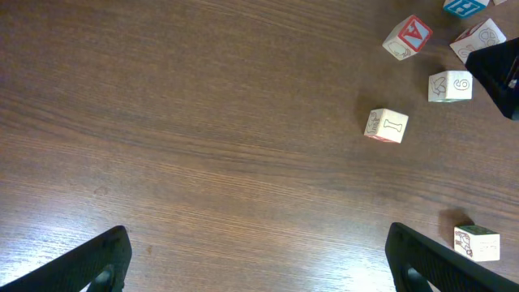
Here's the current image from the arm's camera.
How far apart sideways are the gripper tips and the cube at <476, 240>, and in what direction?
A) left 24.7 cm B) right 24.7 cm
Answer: B
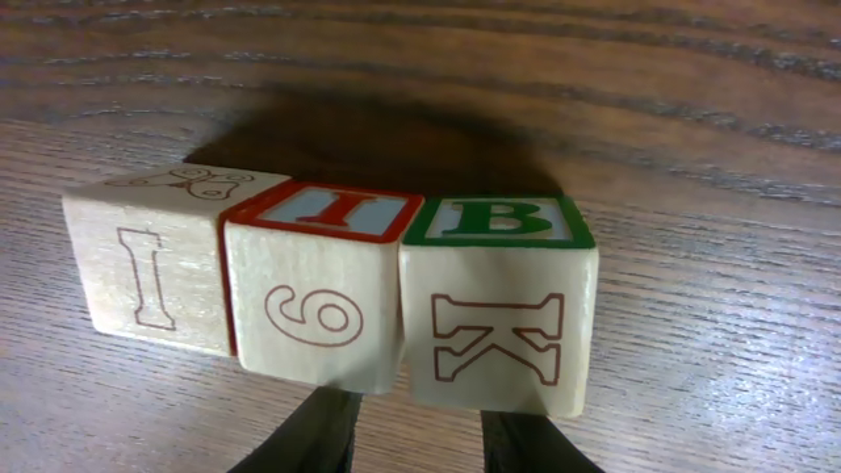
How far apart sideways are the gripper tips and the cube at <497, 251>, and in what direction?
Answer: Right 1.2 cm.
